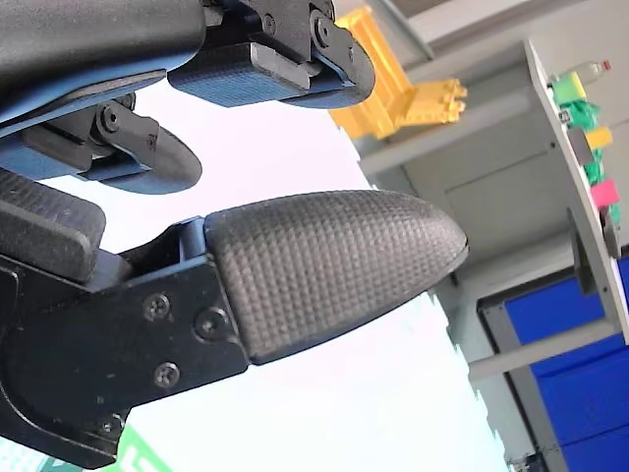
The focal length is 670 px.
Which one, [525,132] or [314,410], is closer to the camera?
[314,410]

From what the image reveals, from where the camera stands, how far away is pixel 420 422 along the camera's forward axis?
1.614 feet

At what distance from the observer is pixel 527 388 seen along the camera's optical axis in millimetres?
2714

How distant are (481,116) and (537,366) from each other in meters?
1.53

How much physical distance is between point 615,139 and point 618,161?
0.288 feet

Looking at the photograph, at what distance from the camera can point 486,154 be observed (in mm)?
2144

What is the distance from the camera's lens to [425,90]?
5.830 ft

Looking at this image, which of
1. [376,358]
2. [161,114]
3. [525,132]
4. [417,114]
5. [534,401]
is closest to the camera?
[161,114]

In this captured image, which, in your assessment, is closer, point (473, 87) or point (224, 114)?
point (224, 114)

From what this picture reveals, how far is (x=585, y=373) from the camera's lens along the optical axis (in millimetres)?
2568

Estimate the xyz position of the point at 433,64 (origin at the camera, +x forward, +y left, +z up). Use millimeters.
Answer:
(2145, -578, 711)

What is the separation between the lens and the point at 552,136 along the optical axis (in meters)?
1.50

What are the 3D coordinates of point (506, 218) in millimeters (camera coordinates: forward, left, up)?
(2222, -849, 180)

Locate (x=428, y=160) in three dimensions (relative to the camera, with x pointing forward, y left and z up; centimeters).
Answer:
(223.2, -56.1, 37.7)

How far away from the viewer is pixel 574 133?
61.66 inches

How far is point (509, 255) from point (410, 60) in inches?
30.87

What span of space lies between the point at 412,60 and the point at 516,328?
107.4 centimetres

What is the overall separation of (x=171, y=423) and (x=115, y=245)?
81 mm

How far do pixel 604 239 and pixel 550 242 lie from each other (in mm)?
622

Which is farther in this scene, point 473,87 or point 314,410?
point 473,87

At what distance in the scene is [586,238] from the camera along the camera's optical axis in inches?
62.88

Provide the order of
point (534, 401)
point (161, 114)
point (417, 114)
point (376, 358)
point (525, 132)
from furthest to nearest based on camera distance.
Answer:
point (534, 401)
point (525, 132)
point (417, 114)
point (376, 358)
point (161, 114)

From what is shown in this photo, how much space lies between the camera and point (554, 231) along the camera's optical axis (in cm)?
217.3
